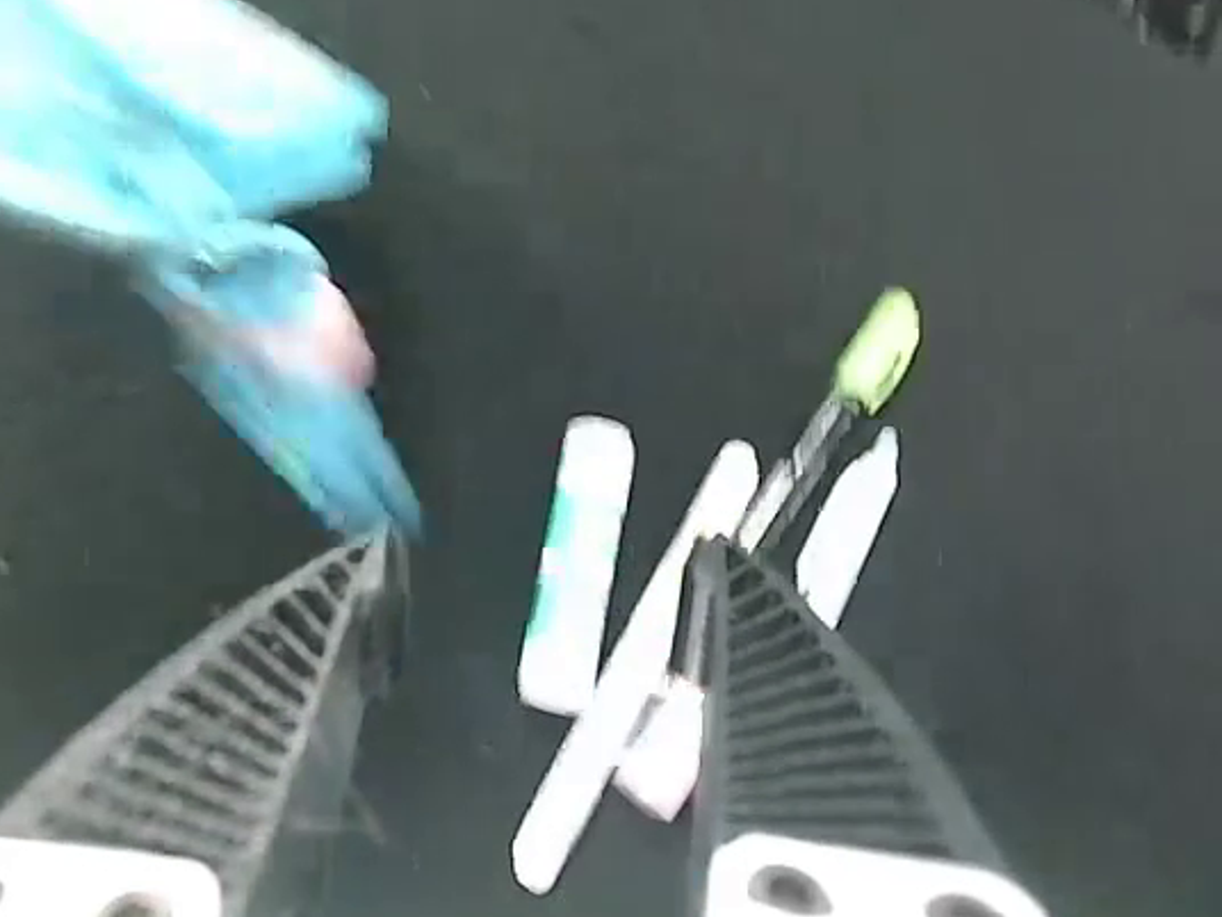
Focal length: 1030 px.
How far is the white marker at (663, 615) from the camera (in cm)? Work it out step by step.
True size: about 14.2 cm
Endpoints: (521, 883), (751, 450)
Apparent size = sqrt((751 - 521)^2 + (883 - 450)^2) = 490 px
Distance = focal length * true size / apparent size = 1030 * 14.2 / 490 = 29.8 cm
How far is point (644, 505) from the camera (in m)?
0.315
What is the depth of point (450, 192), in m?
0.340
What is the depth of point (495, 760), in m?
0.287
